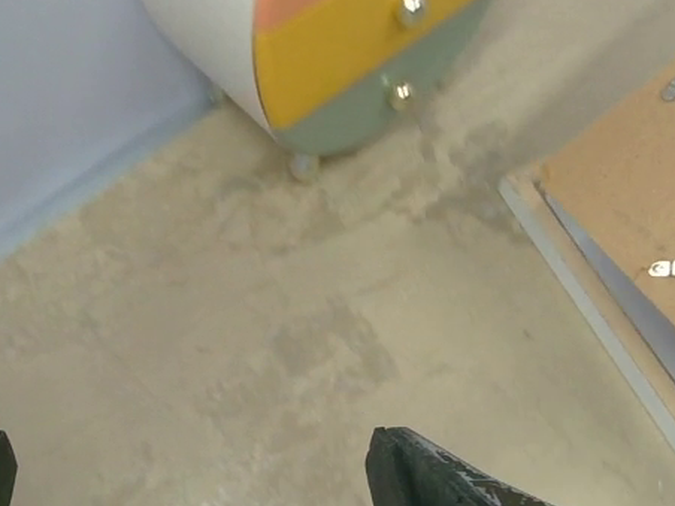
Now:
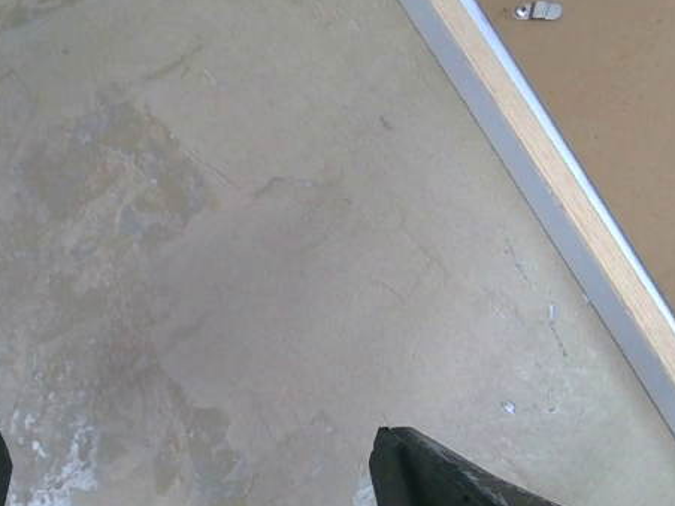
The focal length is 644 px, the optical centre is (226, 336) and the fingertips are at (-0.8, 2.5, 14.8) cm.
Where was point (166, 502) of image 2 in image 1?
out of view
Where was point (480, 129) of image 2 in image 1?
[601, 344]
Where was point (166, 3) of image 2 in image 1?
[378, 247]
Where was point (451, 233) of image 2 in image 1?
[576, 417]
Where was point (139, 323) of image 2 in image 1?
[338, 450]
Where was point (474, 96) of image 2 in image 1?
[596, 322]
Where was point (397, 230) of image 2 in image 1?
[533, 410]
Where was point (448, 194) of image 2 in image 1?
[575, 389]
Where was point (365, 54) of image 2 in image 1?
[514, 287]
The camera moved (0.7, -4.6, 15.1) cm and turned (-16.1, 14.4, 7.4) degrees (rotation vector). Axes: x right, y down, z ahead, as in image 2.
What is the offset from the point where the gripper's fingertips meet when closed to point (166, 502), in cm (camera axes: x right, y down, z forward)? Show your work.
Same point in image 1: out of view, so can't triangulate
Depth ~ 30.2 cm
Right of the camera = (x - centre x) * depth / focal length = (166 - 226) * 30.2 / 644 = -2.8 cm
Down from the camera = (y - centre y) * depth / focal length = (502 - 336) * 30.2 / 644 = 7.8 cm
Offset = (right, down, depth) - fingertips = (-2.8, 7.8, 30.2) - (-0.8, 2.5, 14.8) = (-2.0, 5.3, 15.4) cm
Between the fingers? no
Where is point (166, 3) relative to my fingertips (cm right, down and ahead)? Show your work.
Same point in image 1: (378, 247)
Lens distortion: too large to triangulate
Depth ~ 32.7 cm
Right of the camera = (x - centre x) * depth / focal length = (166 - 226) * 32.7 / 644 = -3.0 cm
Down from the camera = (y - centre y) * depth / focal length = (3 - 336) * 32.7 / 644 = -16.9 cm
Offset = (right, down, depth) - fingertips = (-3.0, -16.9, 32.7) - (-0.8, 2.5, 14.8) = (-2.2, -19.4, 17.9) cm
Between the fingers? no
